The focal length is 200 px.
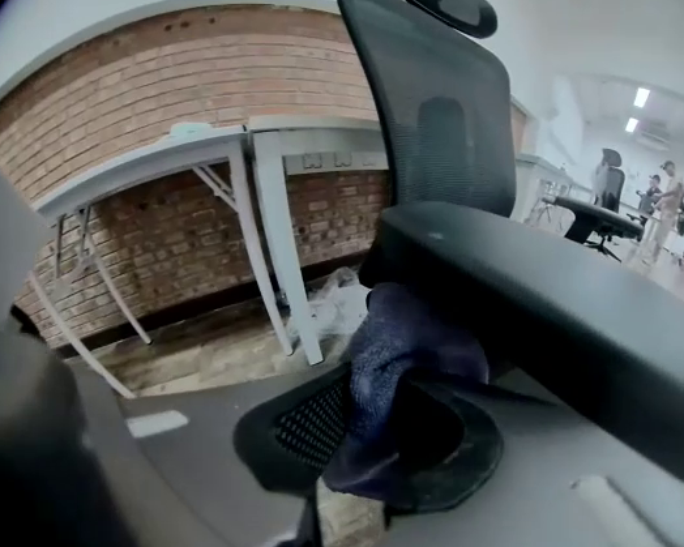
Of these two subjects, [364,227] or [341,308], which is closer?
[341,308]

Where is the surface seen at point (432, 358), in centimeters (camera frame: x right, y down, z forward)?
(4.5, 4.4, 8.9)

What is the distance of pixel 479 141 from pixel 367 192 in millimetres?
837

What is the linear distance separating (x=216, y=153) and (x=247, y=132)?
0.12 m

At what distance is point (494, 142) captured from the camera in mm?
319

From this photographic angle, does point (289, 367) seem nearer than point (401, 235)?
No

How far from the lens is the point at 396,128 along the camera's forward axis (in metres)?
0.23

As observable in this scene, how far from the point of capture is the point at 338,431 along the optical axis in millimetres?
87

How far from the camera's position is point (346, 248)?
4.014 feet

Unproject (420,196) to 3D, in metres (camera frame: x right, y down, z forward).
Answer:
(0.118, -0.119, 0.273)

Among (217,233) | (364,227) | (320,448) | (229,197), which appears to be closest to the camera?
(320,448)

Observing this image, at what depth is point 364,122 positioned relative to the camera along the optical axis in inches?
14.16

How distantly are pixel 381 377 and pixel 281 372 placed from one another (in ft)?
2.43

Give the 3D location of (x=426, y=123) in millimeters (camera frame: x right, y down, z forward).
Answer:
(125, -239, 247)

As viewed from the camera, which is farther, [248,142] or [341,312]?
[341,312]

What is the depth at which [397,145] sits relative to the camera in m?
0.23

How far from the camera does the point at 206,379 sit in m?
0.67

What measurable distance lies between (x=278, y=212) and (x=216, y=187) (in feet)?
0.76

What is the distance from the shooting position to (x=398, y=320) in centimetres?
9.8

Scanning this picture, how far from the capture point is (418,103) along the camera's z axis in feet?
0.77

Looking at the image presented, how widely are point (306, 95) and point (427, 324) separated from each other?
106.8 cm

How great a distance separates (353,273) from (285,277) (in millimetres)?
575

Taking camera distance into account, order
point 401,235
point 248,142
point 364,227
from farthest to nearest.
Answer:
point 364,227, point 248,142, point 401,235
